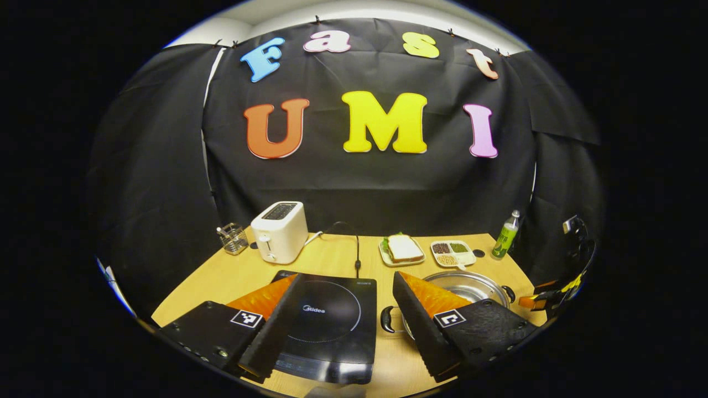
How much more distant from the viewpoint is the spot at pixel (240, 163) than the spot at pixel (244, 265)? Answer in cm. Looks like 19.4 cm.
How much more distant from the viewpoint is the spot at pixel (296, 166) than the spot at pixel (439, 303)? Answer in cm. Looks like 57.7 cm.
How much more distant from the viewpoint is the spot at pixel (484, 231) than the spot at pixel (391, 95)? Answer in cm. Looks like 11.7 cm.
How far into the scene is the spot at pixel (296, 141), counting from the camera? Answer in cm. 63.6 cm.
